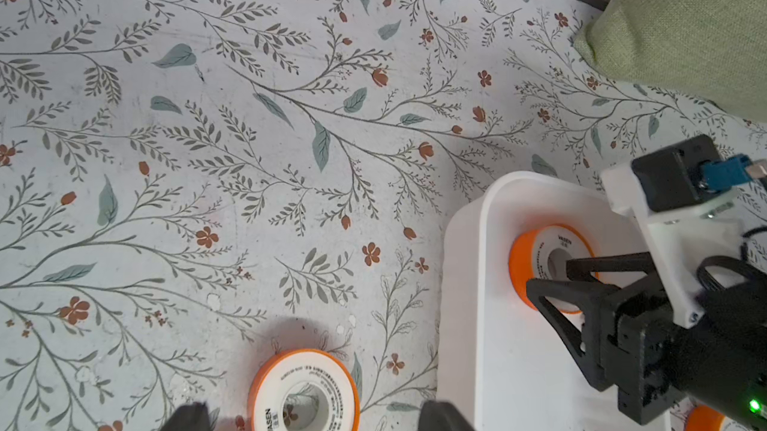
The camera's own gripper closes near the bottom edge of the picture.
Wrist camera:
How far is the roll at (x=303, y=393) from the end effector fingertips?
Roughly 0.188 meters.

